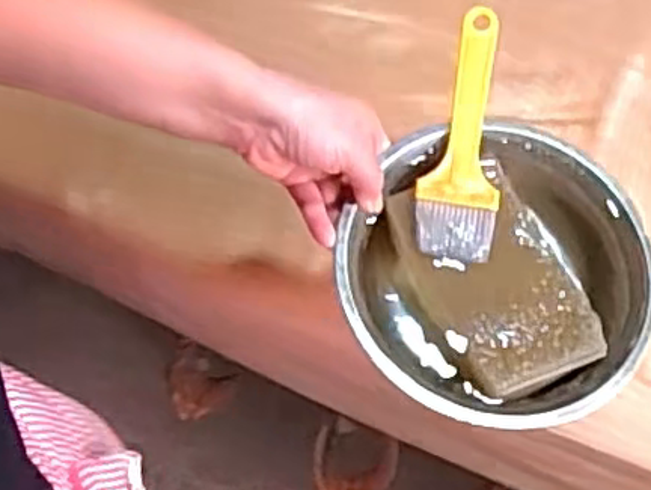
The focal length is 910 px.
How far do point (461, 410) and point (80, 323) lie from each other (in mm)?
1006

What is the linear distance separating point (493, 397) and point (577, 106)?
13.02 inches

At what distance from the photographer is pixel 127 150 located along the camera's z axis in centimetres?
74.0

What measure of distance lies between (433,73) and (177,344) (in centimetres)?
78.1

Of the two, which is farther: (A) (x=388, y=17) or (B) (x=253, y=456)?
(B) (x=253, y=456)

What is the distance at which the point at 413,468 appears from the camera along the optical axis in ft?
4.41

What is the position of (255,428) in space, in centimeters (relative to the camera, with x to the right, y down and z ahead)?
(-10.8, 28.3, 138.8)

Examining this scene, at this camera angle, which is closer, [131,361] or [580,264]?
[580,264]

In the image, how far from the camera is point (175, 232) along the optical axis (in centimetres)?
73.7

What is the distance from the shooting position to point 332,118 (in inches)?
19.74

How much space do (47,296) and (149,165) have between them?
72.3 cm

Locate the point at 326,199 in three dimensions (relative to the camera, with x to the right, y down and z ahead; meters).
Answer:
(0.000, -0.027, 0.544)

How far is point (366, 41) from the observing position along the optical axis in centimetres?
76.7

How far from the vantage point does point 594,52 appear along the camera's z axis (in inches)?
29.78

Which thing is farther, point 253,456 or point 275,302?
point 253,456

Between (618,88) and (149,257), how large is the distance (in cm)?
40.9

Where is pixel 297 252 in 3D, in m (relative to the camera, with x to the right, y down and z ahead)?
(-0.023, 0.006, 0.733)

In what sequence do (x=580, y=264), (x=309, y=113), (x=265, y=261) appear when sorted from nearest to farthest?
1. (x=309, y=113)
2. (x=580, y=264)
3. (x=265, y=261)

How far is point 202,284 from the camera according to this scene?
0.76m

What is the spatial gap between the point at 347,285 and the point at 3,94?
1.169ft

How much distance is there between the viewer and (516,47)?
2.496 ft

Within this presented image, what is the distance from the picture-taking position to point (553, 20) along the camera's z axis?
762 millimetres

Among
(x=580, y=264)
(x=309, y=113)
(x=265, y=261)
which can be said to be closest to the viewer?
(x=309, y=113)
